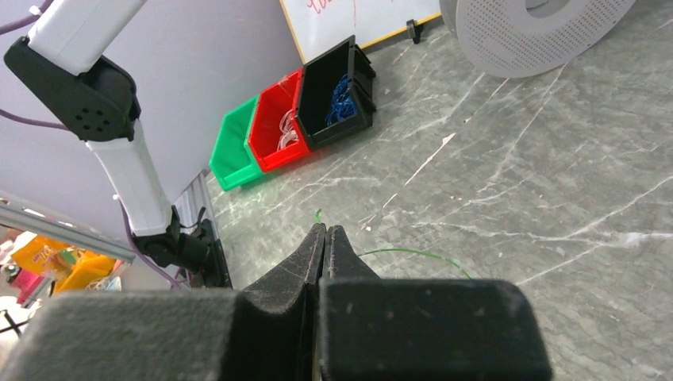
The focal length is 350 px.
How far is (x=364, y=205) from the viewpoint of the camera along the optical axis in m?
0.507

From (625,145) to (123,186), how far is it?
2.060ft

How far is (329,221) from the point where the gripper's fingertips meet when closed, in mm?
392

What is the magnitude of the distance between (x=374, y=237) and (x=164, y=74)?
60.9cm

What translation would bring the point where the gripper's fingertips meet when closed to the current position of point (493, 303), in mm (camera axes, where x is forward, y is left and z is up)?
(-117, -20, 8)

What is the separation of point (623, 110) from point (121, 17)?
53.3 cm

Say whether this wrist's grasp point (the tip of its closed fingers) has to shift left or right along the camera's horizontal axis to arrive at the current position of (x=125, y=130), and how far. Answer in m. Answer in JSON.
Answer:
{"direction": "left", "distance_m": 0.273}

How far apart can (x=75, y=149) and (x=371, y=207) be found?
69.2 cm

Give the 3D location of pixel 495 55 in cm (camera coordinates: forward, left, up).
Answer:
(40.1, -17.9, 15.6)

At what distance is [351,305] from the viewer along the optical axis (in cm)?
3.3

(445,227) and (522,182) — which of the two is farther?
(445,227)

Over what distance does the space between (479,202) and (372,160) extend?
7.49 inches

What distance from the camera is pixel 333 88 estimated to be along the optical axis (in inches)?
26.69

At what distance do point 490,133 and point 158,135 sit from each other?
2.409ft

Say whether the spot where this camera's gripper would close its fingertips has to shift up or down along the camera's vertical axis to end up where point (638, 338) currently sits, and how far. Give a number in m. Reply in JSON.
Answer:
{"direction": "down", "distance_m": 0.098}

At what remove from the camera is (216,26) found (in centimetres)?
74.4

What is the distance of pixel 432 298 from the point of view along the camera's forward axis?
3.3 cm

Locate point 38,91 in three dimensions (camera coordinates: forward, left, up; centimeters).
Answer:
(37.4, 33.4, 10.7)

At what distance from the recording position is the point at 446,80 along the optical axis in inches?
20.72

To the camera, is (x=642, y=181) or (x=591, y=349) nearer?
(x=591, y=349)

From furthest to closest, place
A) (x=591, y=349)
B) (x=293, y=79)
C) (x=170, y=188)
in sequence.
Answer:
(x=170, y=188) → (x=293, y=79) → (x=591, y=349)

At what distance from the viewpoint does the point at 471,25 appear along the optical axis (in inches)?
14.56

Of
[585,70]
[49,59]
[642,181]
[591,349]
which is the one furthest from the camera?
[585,70]

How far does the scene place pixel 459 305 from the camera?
0.107 ft

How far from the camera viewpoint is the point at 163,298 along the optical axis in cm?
3.4

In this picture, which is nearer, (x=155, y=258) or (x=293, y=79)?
(x=155, y=258)

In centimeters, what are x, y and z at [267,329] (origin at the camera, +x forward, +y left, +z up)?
(4.5, 1.0, -1.8)
